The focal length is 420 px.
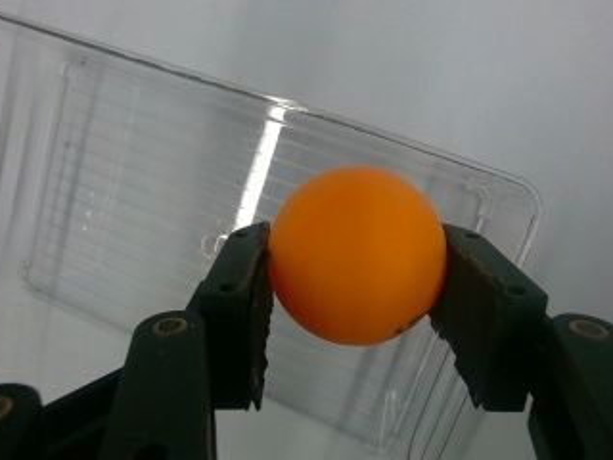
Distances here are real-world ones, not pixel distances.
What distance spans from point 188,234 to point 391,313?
0.623ft

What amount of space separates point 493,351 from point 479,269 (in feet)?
0.047

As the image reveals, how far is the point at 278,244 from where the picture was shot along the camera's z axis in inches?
3.23

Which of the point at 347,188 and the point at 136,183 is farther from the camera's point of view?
the point at 136,183

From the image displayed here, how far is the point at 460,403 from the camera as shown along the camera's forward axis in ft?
0.714

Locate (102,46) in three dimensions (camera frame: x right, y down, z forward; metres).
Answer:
(-0.120, -0.108, 0.247)

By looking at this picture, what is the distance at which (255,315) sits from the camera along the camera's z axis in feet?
0.244

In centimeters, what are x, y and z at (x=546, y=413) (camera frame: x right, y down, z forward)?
(3.7, 2.8, 6.2)

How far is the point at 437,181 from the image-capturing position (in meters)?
0.206

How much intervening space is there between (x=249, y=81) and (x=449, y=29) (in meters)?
0.105

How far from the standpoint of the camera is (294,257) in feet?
0.257

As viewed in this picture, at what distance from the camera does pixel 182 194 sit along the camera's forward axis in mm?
243

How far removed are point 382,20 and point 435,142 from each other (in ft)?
0.218

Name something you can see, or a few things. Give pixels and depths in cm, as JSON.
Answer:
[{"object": "small orange plastic ball", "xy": [355, 255], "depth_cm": 7.4}]

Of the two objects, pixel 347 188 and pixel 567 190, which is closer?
pixel 347 188

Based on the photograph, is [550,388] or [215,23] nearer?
[550,388]

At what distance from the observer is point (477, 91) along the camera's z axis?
197 millimetres

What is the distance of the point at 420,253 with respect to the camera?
77 millimetres
